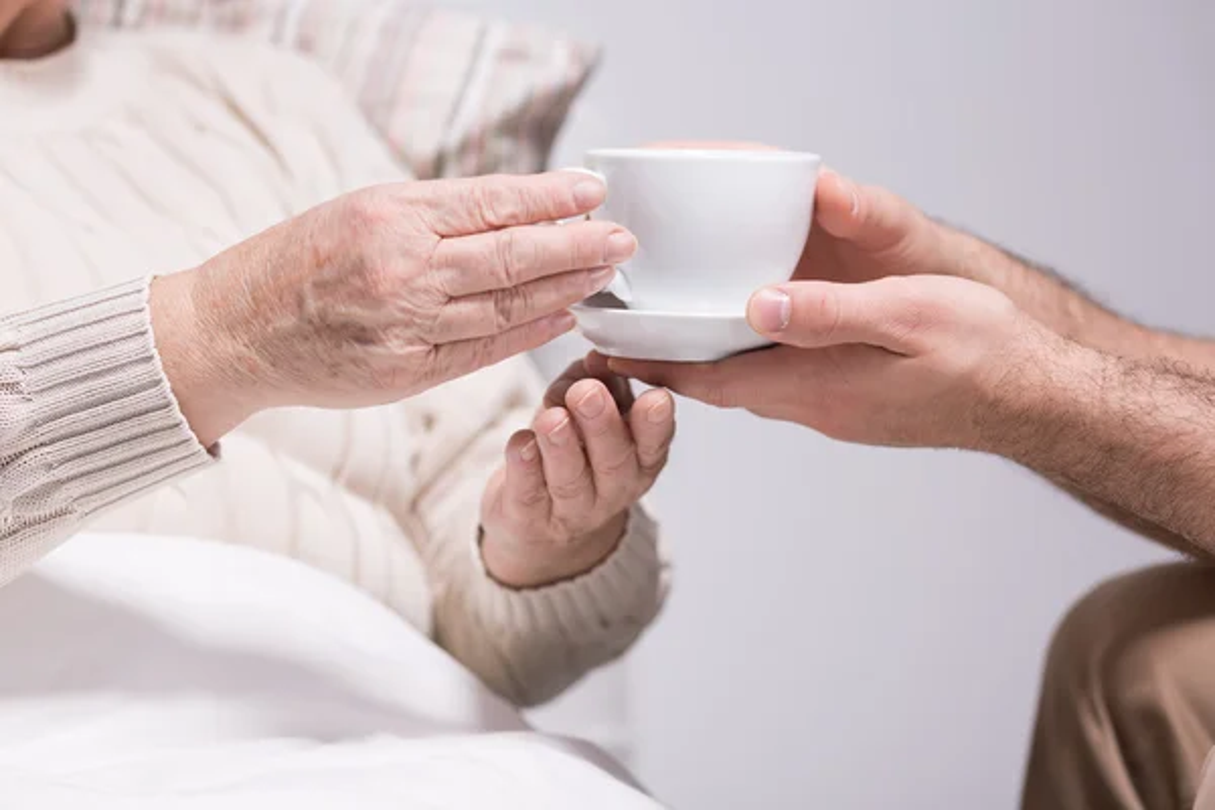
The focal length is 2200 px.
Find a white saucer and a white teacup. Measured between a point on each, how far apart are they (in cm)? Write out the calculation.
White saucer: pixel (663, 333), depth ≈ 90.1 cm
White teacup: pixel (705, 223), depth ≈ 90.1 cm
Offset in the image plane ≈ 4.8 cm
Depth offset = 90.1 − 90.1 = 0.0 cm
Distance = √(offset in the image plane² + depth offset²) = √(4.8² + 0.0²) = 4.8 cm
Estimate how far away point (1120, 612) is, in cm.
105.9
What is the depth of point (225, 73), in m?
1.317
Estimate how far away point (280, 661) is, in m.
0.998
